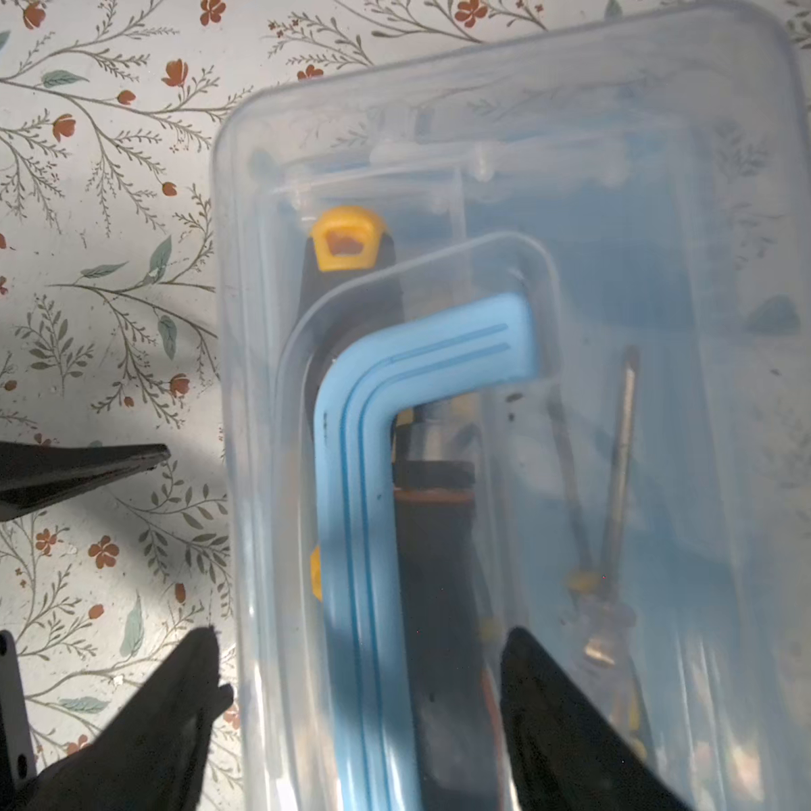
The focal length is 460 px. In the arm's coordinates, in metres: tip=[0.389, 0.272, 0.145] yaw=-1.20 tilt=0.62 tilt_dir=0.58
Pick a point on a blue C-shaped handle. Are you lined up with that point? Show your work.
Blue C-shaped handle: pixel (440, 356)
Spot straight below the gripper: (362, 638)
Offset right in the image ≈ 0.019 m
Offset up in the image ≈ 0.060 m
Image right, in the arm's axes = (cos(yaw), sin(yaw)) = (cos(-1.20), sin(-1.20)) = (0.362, -0.932)
Image up, in the arm's axes = (-sin(yaw), cos(yaw)) = (0.932, 0.362)
Move = offset right · image right + offset up · image up = 0.019 · (0.362, -0.932) + 0.060 · (0.932, 0.362) = (0.063, 0.004) m
Target = tip + move = (0.389, 0.272) + (0.063, 0.004) = (0.452, 0.276) m
Length of the move = √(0.063² + 0.004²) = 0.063 m
Lined up (within 0.02 m)? 0.063 ≥ 0.02, so no
